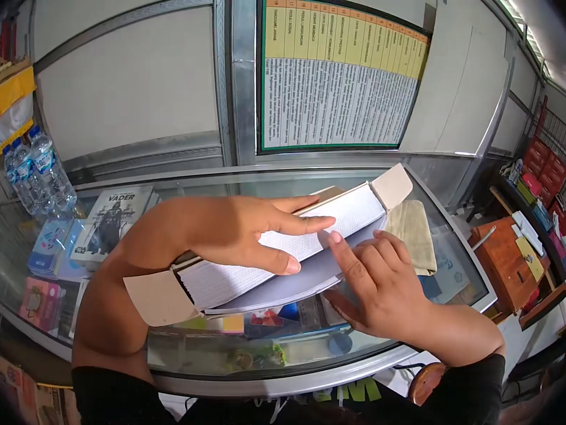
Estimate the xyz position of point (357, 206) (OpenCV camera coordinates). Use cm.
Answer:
(8.7, -0.7, 24.3)

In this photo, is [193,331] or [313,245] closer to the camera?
[313,245]

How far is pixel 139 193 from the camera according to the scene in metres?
0.416

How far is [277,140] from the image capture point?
3.522 ft

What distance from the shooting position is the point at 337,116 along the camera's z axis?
1025 millimetres

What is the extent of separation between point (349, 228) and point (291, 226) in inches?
2.99

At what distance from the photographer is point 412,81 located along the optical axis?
2.945ft

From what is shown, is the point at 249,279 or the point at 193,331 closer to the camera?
the point at 249,279

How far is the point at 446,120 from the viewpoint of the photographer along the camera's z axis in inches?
43.15

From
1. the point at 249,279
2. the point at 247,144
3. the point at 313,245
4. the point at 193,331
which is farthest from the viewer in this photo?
the point at 247,144

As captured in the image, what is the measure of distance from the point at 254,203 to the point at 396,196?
0.177 m

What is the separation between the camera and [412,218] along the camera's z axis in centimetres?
35.4

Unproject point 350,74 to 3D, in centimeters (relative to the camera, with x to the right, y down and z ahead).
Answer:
(32.8, -65.6, 85.5)

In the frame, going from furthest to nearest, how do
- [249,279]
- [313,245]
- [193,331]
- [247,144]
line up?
[247,144] → [193,331] → [313,245] → [249,279]

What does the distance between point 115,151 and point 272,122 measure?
0.905 m

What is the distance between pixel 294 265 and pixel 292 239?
1.08 inches

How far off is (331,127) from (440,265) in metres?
0.891

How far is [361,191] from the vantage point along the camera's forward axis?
0.250 m

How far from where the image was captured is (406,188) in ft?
0.797

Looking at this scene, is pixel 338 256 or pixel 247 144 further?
pixel 247 144

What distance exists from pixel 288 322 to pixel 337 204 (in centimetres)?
25.8

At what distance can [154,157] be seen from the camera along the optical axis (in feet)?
3.344

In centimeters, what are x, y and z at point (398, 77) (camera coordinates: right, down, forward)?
(62.5, -70.9, 88.3)
